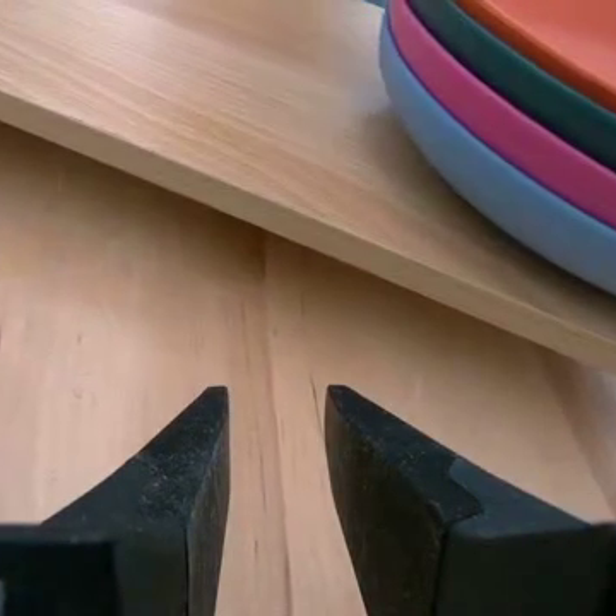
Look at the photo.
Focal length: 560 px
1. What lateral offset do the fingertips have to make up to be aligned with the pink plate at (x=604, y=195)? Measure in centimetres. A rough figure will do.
Should be 8 cm right.
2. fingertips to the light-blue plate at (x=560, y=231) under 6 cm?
no
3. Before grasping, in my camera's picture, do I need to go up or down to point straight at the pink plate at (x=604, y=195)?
Shift up, then it points at the pink plate at (x=604, y=195).
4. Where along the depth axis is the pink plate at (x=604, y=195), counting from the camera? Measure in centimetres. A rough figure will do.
The camera is 13 cm from the pink plate at (x=604, y=195).
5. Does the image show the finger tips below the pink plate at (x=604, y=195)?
Yes.
